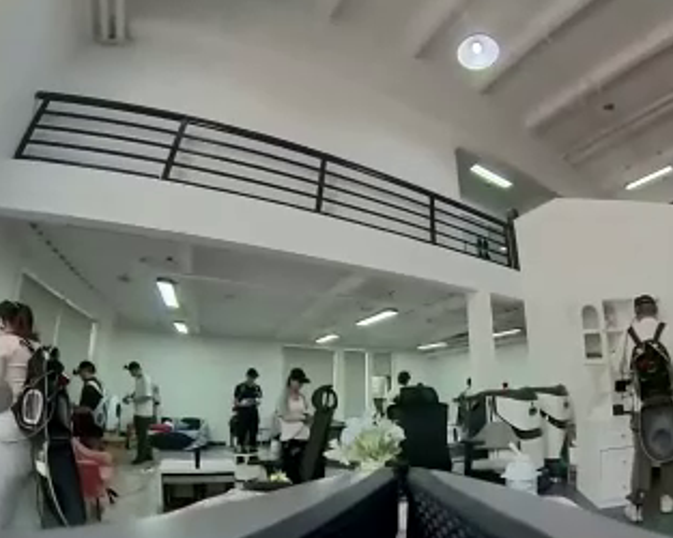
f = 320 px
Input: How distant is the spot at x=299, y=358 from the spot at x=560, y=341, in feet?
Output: 17.2
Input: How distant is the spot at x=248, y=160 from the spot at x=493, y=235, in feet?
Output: 11.3
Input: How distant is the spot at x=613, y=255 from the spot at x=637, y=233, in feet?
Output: 1.2
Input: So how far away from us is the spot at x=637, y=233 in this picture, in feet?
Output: 8.7
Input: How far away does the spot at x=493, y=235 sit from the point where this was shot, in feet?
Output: 14.6
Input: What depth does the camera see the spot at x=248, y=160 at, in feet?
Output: 11.1
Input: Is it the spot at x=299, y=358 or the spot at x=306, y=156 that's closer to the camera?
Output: spot at x=306, y=156
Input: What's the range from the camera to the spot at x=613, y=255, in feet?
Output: 9.3
